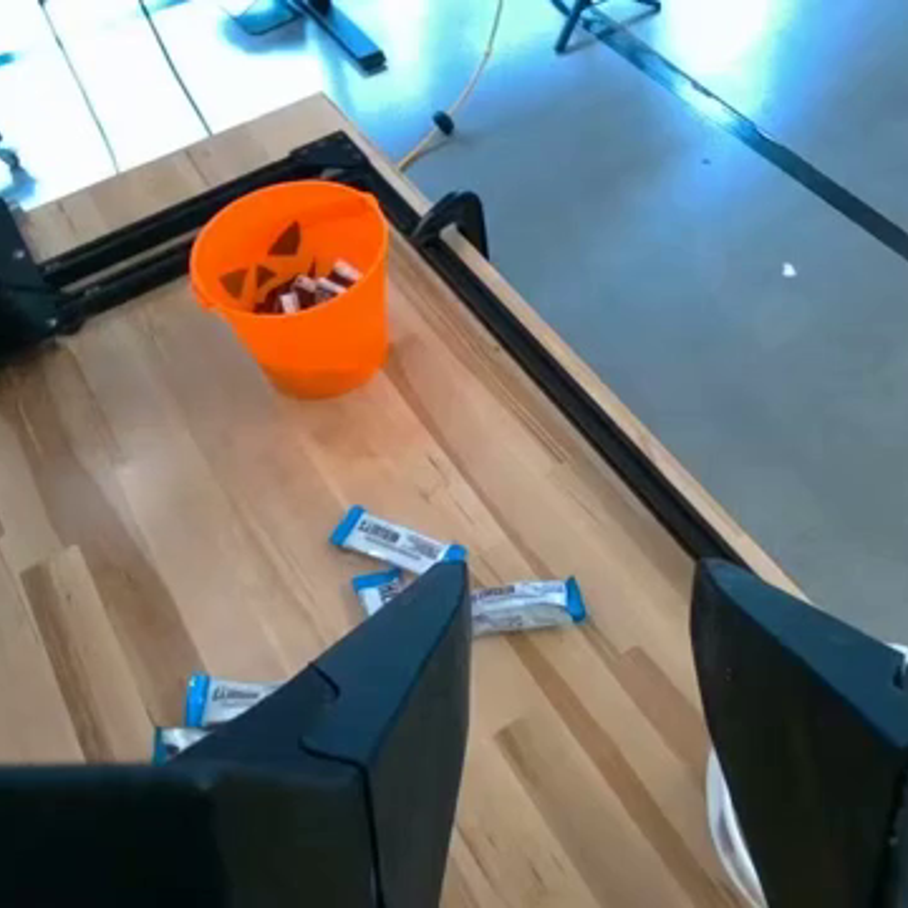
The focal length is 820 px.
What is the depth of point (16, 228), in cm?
75.4
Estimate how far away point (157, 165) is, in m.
0.854
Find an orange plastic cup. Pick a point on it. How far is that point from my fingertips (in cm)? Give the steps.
Where the fingertips would meet: at (595, 593), depth ≈ 10.9 cm
Orange plastic cup: at (301, 225), depth ≈ 67.4 cm
Ahead = object depth - fingertip depth = 67.4 - 10.9 = 56.5 cm
Right of the fingertips ≈ -18.8 cm
Down from the fingertips ≈ -20.7 cm
Total distance = √(ahead² + right² + down²) = √(56.5² + (-18.8)² + (-20.7)²) = 63.0 cm
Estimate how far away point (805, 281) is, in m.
1.911
